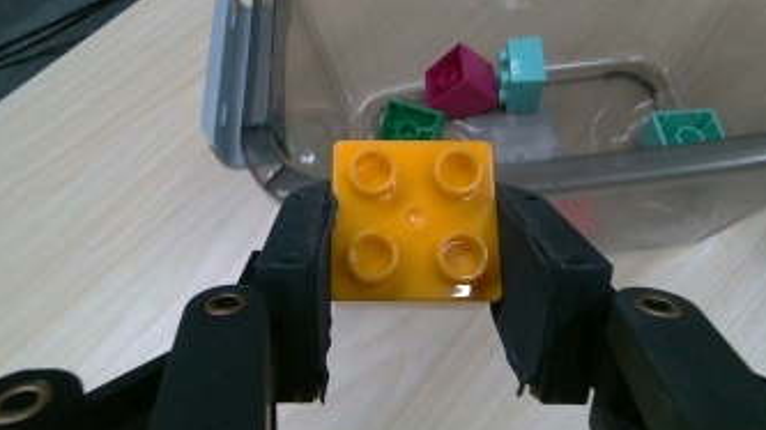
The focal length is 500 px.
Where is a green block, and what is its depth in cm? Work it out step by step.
Position in the image: (410, 123)
Opposite edges: (380, 120), (445, 120)
Size in pixels = 445 - 380 = 65 px
Actual size ≈ 3.7 cm
Depth = focal length · actual size / size in pixels = 500 · 3.7 / 65 = 28.5 cm
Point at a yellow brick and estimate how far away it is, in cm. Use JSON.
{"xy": [412, 235], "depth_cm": 9.7}
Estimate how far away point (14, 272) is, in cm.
31.9
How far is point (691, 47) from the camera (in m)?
0.311
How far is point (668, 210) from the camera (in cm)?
19.9
